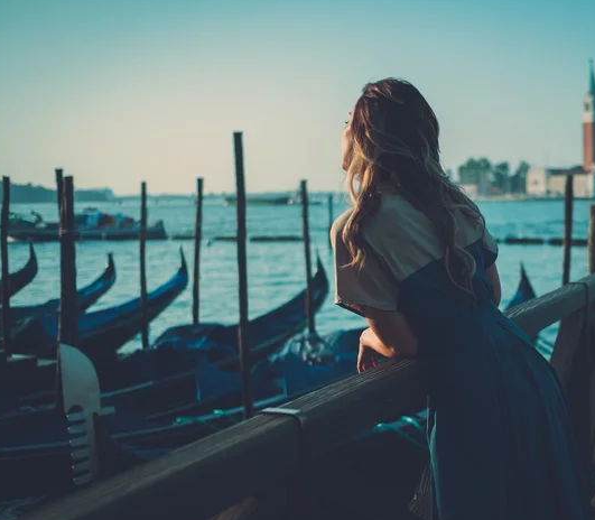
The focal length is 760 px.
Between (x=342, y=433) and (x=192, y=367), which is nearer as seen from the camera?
(x=342, y=433)

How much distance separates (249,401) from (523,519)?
4513 mm

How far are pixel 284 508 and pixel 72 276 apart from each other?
4.94 m

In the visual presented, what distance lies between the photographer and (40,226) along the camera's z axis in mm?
40504

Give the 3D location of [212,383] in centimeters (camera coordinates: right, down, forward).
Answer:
(-68, 99, 609)

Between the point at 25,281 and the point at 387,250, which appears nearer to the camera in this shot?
the point at 387,250

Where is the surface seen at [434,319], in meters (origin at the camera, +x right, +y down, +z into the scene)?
(0.23, 0.10, 1.29)

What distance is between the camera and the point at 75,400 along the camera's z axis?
190 centimetres

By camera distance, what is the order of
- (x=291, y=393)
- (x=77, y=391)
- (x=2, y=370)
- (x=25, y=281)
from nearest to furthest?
(x=77, y=391)
(x=291, y=393)
(x=2, y=370)
(x=25, y=281)

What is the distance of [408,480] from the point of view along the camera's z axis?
3.62 metres

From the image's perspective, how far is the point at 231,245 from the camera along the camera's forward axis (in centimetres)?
4311

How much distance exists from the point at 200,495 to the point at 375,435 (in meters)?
3.14

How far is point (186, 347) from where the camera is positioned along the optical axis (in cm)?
716

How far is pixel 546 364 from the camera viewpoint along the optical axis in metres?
1.38

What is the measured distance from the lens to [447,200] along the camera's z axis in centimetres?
132

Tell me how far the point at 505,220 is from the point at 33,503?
65.5 metres

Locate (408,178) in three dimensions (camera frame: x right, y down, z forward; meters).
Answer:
(0.19, -0.14, 1.30)

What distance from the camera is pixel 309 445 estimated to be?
1090mm

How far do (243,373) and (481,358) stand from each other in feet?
15.1

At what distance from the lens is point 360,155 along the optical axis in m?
1.29

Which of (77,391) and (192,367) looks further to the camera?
(192,367)

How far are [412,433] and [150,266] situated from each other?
27616 mm

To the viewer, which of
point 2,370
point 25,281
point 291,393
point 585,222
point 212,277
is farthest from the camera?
point 585,222
